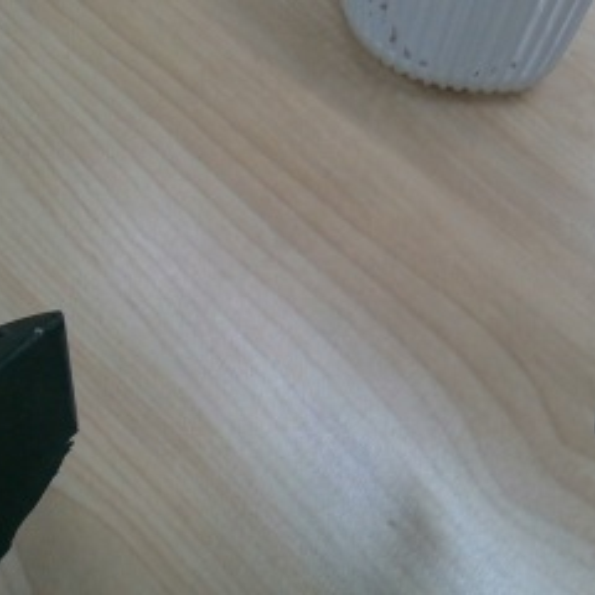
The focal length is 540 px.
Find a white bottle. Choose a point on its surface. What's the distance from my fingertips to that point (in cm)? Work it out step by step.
Where the fingertips would meet: at (329, 328), depth ~ 11.2 cm
White bottle: at (464, 43), depth ~ 20.1 cm
Forward = object depth - fingertip depth = 20.1 - 11.2 = 8.9 cm
Right of the fingertips ~ 5.8 cm
Down from the fingertips ~ -10.2 cm
Distance = sqrt(forward**2 + right**2 + down**2) = sqrt(8.9**2 + 5.8**2 + (-10.2)**2) = 14.7 cm
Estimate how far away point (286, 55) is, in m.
0.233
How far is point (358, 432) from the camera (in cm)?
15.4
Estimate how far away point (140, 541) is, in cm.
13.8
